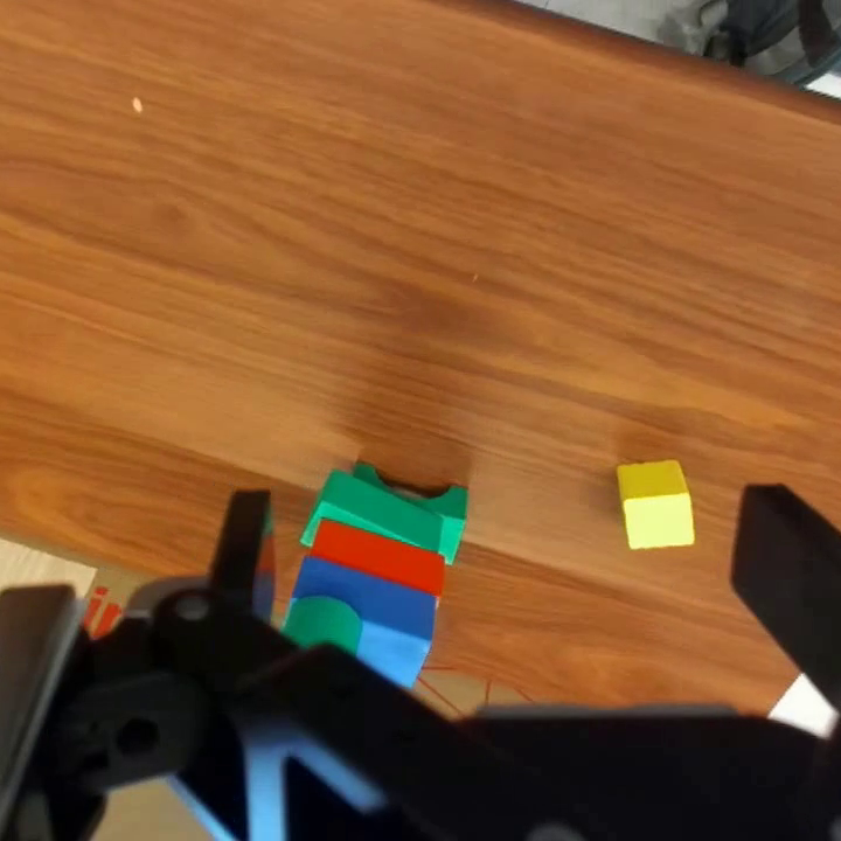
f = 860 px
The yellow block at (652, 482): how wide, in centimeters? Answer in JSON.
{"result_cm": 3.0}
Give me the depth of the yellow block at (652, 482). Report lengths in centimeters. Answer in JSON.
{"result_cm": 40.8}
